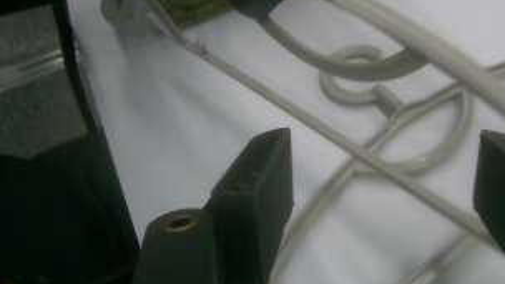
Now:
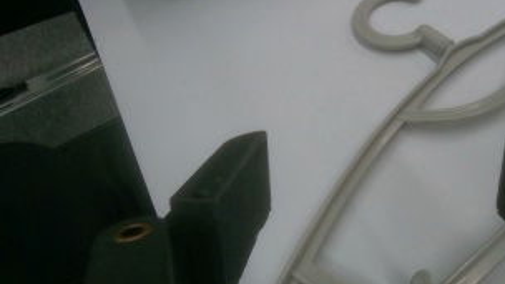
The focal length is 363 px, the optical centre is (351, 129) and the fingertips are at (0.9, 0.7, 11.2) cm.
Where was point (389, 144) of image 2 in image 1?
[341, 188]
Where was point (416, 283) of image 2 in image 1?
out of view
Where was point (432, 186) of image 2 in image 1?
[373, 227]
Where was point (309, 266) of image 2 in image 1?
out of view
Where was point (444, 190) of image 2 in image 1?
[382, 231]
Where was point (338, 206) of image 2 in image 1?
[293, 241]
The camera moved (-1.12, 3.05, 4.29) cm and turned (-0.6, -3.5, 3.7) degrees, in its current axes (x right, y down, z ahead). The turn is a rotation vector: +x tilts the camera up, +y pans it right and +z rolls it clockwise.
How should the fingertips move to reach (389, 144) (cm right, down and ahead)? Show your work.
Match in image 1: (341, 188)
Lens distortion: small
Without the rotation = (341, 188) rotated by (0.6, 3.5, -3.7) degrees = (367, 184)
Parallax in y = 184 − 144 = 40 px
Pixels from centre = 184 − 129 = 55 px
Depth = (focal length × move down − pixels from centre × move ahead) / parallax = (363 × 3.05 − 55 × 4.29) / 40 = (1107.15 − 235.95) / 40 = 871.2 / 40 = 21.8 cm
Right of the camera = (x − centre x) × depth / focal length = (389 − 351) × 21.8 / 363 = 2.3 cm
Down from the camera = (y − centre y) × depth / focal length = (144 − 129) × 21.8 / 363 = 0.9 cm
Offset = (right, down, depth) − fingertips = (2.3, 0.9, 21.8) − (0.9, 0.7, 11.2) = (1.4, 0.2, 10.6) cm
If I closed now, would that point be between the fingertips? no
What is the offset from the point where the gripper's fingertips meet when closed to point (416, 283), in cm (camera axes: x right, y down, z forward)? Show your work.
Match in image 1: out of view, so can't triangulate
Depth ≈ 15.8 cm
Right of the camera = (x − centre x) × depth / focal length = (416 − 351) × 15.8 / 363 = 2.8 cm
Down from the camera = (y − centre y) × depth / focal length = (283 − 129) × 15.8 / 363 = 6.7 cm
Offset = (right, down, depth) − fingertips = (2.8, 6.7, 15.8) − (0.9, 0.7, 11.2) = (1.9, 6.0, 4.6) cm
If I closed now, would that point be between the fingertips? no
